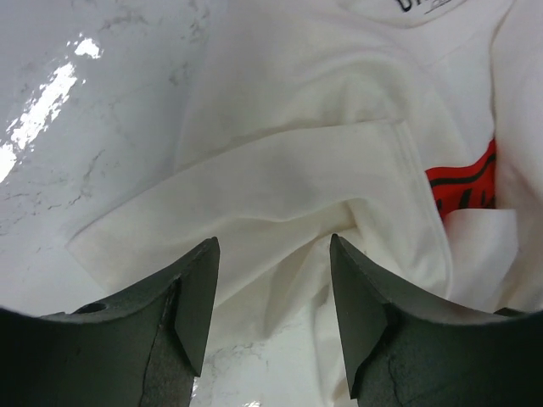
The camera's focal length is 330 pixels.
### is the cloth located at <325, 108> more right than the gripper fingers
Return a boolean.
True

### How far should I advance the hand so its fingertips are level with the cloth located at <325, 108>? (Unit: cm) Round it.
Approximately 8 centimeters.

